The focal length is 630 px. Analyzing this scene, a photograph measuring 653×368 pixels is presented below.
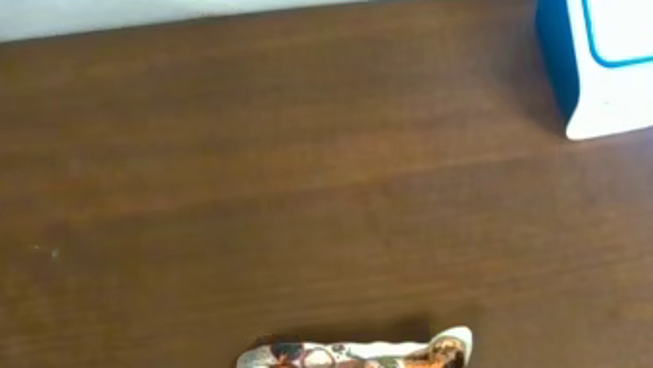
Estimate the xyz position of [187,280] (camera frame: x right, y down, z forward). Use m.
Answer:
(-0.094, 0.066, 0.430)

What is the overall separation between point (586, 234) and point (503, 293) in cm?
7.9

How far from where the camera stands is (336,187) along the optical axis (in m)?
0.456

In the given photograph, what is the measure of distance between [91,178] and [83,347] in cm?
12.0

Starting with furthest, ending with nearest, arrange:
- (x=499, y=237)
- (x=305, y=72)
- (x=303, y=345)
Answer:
(x=305, y=72)
(x=499, y=237)
(x=303, y=345)

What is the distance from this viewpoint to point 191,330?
41.8 centimetres

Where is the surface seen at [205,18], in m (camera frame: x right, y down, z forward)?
(-0.093, -0.127, 0.507)

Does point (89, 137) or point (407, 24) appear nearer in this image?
point (89, 137)

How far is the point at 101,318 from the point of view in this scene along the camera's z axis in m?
0.421

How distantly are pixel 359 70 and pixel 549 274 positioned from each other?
8.24 inches

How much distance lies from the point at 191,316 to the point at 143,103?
0.543 feet

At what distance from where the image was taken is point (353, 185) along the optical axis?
0.456 meters

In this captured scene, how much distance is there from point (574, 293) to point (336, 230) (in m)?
0.175

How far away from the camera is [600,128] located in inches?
18.03

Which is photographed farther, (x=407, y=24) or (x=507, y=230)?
(x=407, y=24)

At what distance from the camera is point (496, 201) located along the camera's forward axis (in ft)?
1.483

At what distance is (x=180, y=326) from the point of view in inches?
16.47

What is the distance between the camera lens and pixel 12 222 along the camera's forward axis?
1.462 ft

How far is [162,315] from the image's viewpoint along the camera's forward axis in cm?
42.2

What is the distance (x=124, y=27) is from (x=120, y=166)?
0.377 ft

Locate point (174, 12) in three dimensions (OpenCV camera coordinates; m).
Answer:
(-0.114, -0.128, 0.499)

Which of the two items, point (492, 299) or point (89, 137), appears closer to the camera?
point (492, 299)

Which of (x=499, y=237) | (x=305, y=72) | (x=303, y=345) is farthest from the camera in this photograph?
(x=305, y=72)
